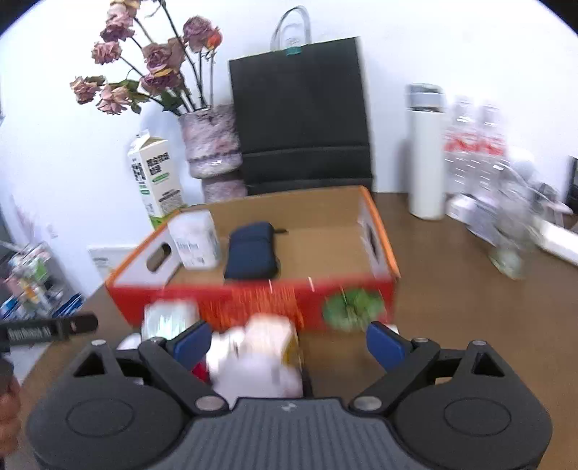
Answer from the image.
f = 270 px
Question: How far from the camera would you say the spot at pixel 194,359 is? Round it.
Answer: Approx. 11 centimeters

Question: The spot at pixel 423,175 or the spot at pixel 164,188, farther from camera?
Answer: The spot at pixel 164,188

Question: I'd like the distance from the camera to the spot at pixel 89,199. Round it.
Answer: Approx. 83 centimeters

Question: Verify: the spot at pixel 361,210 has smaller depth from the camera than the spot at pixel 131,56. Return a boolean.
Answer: True

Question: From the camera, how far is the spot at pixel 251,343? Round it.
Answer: Approx. 22 centimeters

